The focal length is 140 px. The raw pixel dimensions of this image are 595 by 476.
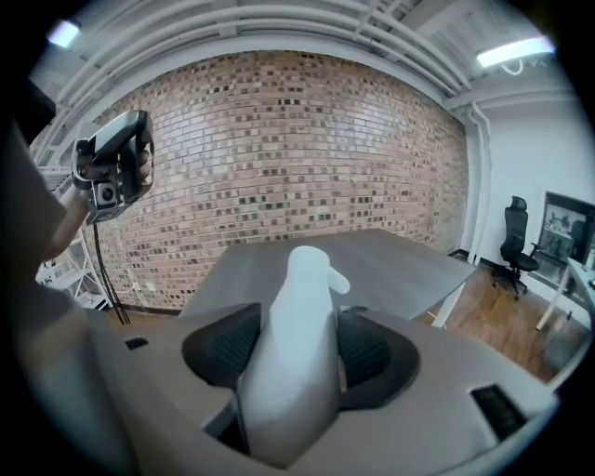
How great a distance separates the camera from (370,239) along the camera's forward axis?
879 millimetres

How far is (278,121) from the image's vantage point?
2.772 feet

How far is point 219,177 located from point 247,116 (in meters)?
0.49

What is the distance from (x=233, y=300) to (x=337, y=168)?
1.08 metres

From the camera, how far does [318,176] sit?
1005 millimetres

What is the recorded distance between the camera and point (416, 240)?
4.535 feet

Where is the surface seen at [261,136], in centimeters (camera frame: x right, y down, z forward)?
(-25.7, -69.9, 85.8)

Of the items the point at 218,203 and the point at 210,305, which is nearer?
the point at 210,305

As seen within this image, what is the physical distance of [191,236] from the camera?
0.96m

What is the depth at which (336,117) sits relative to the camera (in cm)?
89.5

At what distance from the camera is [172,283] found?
101.6 cm

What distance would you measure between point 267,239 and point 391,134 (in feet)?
4.87

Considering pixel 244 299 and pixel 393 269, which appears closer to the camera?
pixel 244 299

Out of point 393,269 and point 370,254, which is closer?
point 393,269

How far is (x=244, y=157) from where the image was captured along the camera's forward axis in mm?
880

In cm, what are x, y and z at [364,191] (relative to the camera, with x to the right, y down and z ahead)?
(57.3, -36.5, 110.4)

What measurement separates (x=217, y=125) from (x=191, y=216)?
2.317ft
